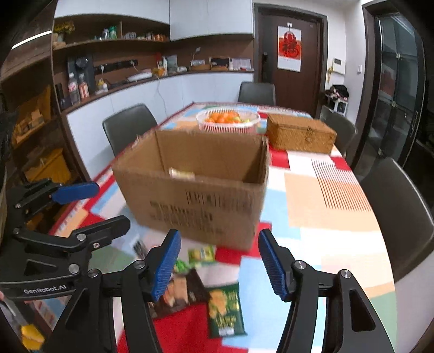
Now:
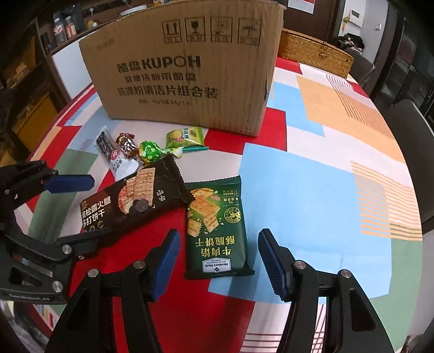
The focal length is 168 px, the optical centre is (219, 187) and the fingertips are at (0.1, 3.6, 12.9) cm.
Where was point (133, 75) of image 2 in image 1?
[162, 211]
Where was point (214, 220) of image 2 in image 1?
[224, 309]
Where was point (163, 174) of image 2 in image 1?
[192, 282]
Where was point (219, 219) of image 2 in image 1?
[227, 308]
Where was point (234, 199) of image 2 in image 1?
[235, 296]
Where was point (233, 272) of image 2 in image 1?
[235, 335]
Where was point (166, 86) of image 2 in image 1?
[188, 223]
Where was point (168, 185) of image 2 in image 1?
[195, 289]
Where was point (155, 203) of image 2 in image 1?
[189, 300]
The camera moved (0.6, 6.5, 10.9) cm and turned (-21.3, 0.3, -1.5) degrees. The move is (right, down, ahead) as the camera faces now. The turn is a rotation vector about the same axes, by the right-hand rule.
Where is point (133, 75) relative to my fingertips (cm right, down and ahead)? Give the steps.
In image 1: (162, 211)
Lens distortion: too large to triangulate
Depth by eye ≈ 13.7 cm
Right of the camera ≈ -9.6 cm
Down from the camera ≈ -12.3 cm
Offset = (right, down, depth) - fingertips = (-9.6, -12.3, 13.7) - (0.1, 3.6, 12.9) = (-9.7, -15.9, 0.8) cm
Would the fingertips close on that exact spot? no
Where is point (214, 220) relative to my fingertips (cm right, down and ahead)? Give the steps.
In image 1: (224, 309)
Lens distortion: too large to triangulate
Depth by eye ≈ 13.0 cm
Right of the camera = (x - centre x) * depth / focal length = (214 - 219) * 13.0 / 168 = -0.4 cm
Down from the camera = (y - centre y) * depth / focal length = (220 - 187) * 13.0 / 168 = 2.6 cm
Offset = (right, down, depth) - fingertips = (-0.4, 2.6, 13.0) - (0.1, 3.6, 12.9) = (-0.5, -1.0, 0.1) cm
Would the fingertips close on that exact spot? yes
